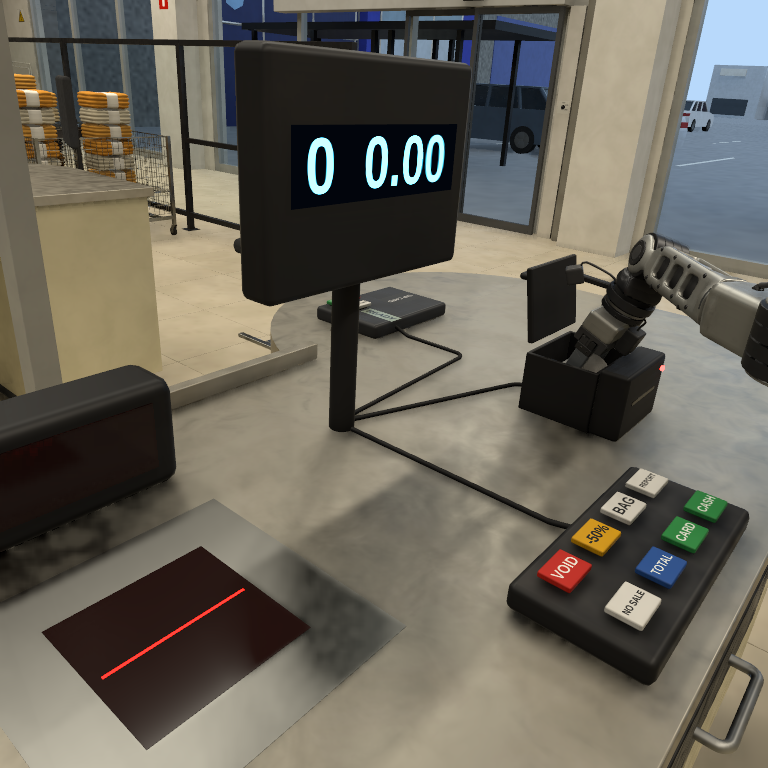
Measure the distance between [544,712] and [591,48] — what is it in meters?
6.39

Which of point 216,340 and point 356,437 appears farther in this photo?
point 216,340

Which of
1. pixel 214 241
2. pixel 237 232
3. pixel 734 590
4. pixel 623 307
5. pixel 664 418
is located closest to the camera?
pixel 734 590

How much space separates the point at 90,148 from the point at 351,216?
5856mm

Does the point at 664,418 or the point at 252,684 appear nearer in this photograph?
the point at 252,684

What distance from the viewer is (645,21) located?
5.45 metres

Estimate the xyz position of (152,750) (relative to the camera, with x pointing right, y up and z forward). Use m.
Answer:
(-0.164, -0.259, 0.467)

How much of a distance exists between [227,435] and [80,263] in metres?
2.07

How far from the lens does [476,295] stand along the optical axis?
155.4 centimetres

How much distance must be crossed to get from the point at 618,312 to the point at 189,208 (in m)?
5.87

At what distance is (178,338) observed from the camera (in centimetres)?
368.3

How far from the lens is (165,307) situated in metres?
4.15

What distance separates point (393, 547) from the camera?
2.259 feet

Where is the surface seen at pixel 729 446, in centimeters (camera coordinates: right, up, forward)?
(48.8, -8.8, 93.5)

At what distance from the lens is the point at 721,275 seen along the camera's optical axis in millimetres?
707

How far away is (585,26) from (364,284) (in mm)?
5614

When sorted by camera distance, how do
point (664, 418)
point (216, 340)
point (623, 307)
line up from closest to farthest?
point (623, 307) → point (664, 418) → point (216, 340)

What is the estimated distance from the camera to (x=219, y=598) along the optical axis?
0.61 m

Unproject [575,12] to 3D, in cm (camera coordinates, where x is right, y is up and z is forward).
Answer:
(174.4, 338.4, 602.2)

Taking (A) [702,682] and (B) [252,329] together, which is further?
(B) [252,329]

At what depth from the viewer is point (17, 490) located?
628 mm

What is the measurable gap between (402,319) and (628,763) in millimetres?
911

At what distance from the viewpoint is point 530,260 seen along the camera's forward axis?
5.89m
